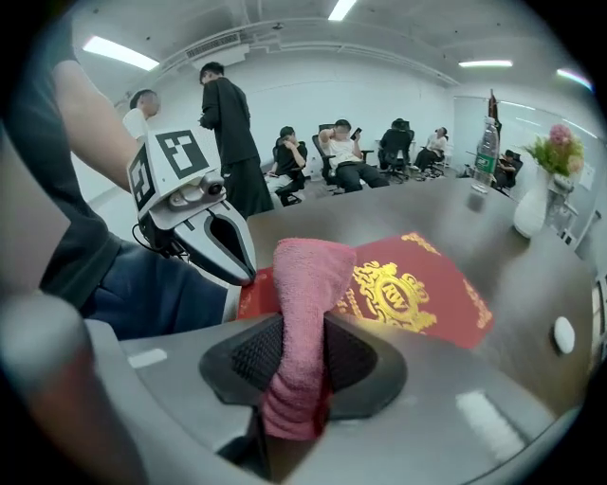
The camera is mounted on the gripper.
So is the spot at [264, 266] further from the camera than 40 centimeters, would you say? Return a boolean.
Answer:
False
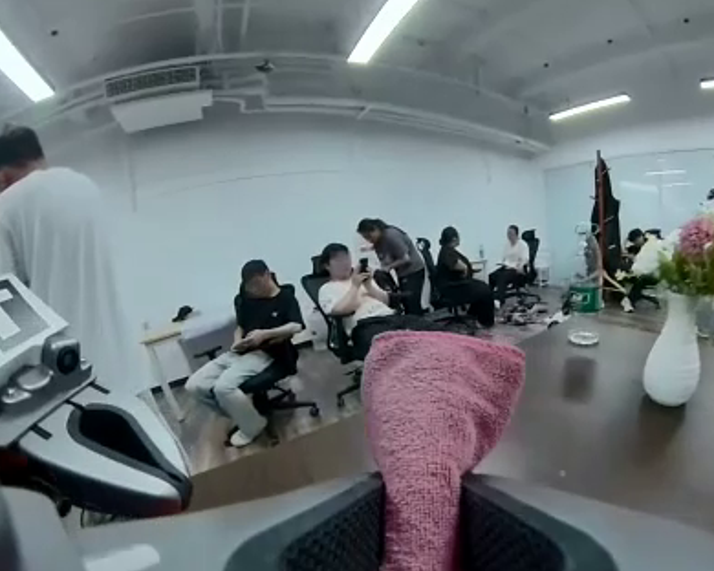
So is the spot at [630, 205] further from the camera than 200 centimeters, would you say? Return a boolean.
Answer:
True
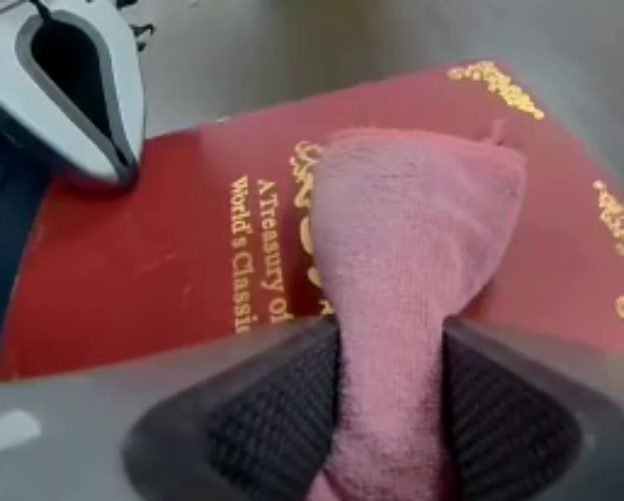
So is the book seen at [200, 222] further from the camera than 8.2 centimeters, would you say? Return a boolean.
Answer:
True
